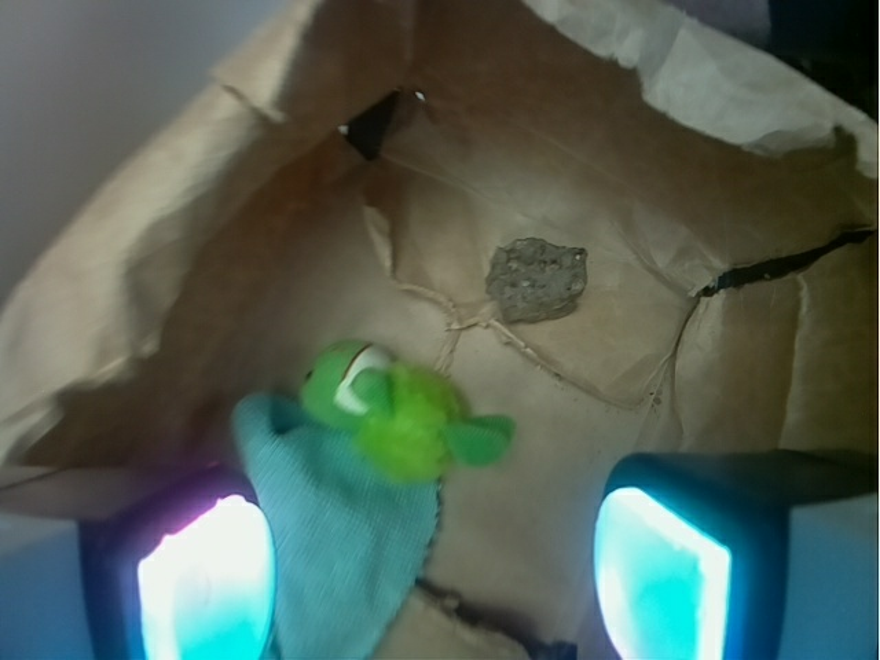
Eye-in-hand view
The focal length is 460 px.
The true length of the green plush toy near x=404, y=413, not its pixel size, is seven centimetres.
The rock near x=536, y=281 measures four centimetres across.
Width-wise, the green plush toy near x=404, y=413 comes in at four centimetres.
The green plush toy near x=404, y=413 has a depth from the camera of sixteen centimetres.
